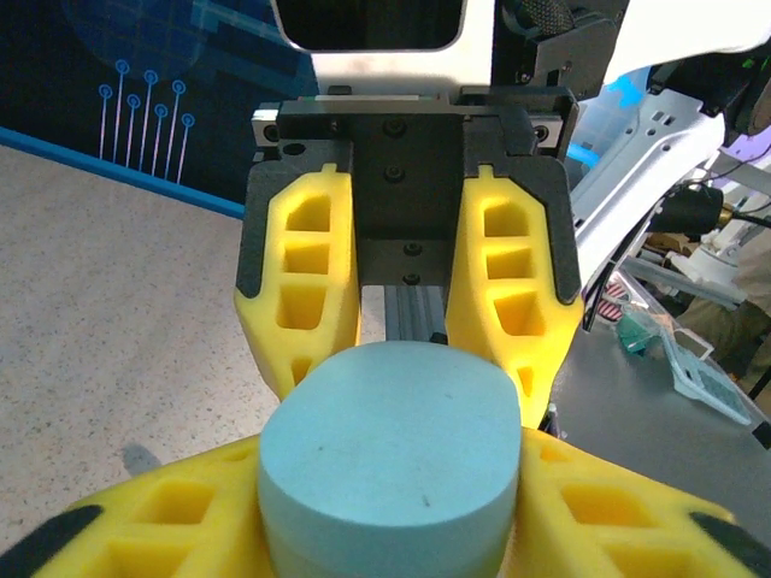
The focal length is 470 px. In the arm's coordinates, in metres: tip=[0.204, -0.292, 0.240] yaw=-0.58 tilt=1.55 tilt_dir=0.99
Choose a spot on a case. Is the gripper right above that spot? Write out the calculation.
Case: pixel (393, 434)
Going straight down, the gripper lands at: (391, 460)
Gap right in the picture ≈ -0.007 m
Gap up in the picture ≈ -0.013 m (as if seen from straight overhead; perspective puts the point's pixel above the landing spot)
Picture right, in the arm's axes = (cos(yaw), sin(yaw)) = (cos(-0.58), sin(-0.58)) = (0.836, -0.548)
Picture up, in the arm's axes = (-sin(yaw), cos(yaw)) = (0.548, 0.836)
Move = gap right × picture right + gap up × picture up = -0.007 × (0.836, -0.548) + (-0.013) × (0.548, 0.836) = (-0.013, -0.007) m
Target = tip + move = (0.204, -0.292) + (-0.013, -0.007) = (0.191, -0.299) m
Distance to move = √((-0.013)² + (-0.007)²) = 0.015 m
Lined up (within 0.02 m)? 0.015 < 0.02, so yes
